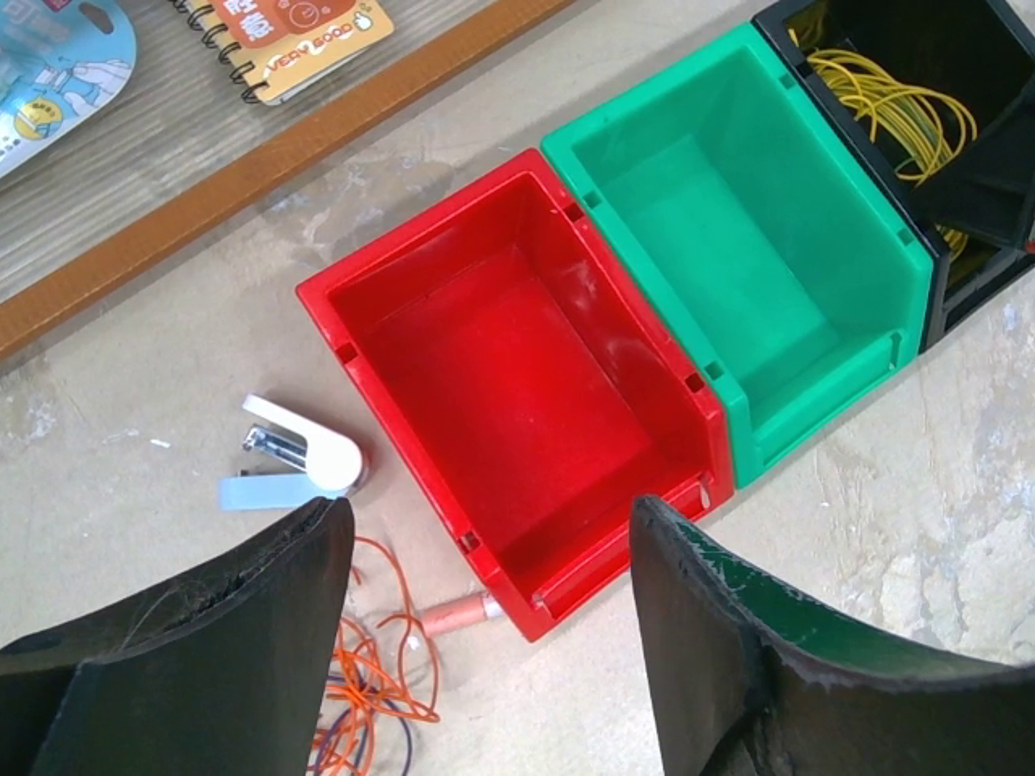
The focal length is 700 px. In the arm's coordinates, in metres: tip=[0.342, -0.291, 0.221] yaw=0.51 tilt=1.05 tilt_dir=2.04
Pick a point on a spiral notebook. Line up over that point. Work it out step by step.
Spiral notebook: pixel (288, 41)
Where the gripper would land: (474, 529)
Gap right in the image ≈ -0.098 m
Gap up in the image ≈ 0.240 m
Image right, in the arm's axes = (cos(yaw), sin(yaw)) = (cos(0.51), sin(0.51)) = (0.873, 0.488)
Image up, in the arm's axes = (-sin(yaw), cos(yaw)) = (-0.488, 0.873)
Move = gap right × image right + gap up × image up = -0.098 × (0.873, 0.488) + 0.240 × (-0.488, 0.873) = (-0.203, 0.162) m
Goal = tip + move = (0.342, -0.291) + (-0.203, 0.162) = (0.139, -0.129) m
Distance to move = √((-0.203)² + 0.162²) = 0.260 m
Lined up already (within 0.02 m)? 0.260 ≥ 0.02, so no
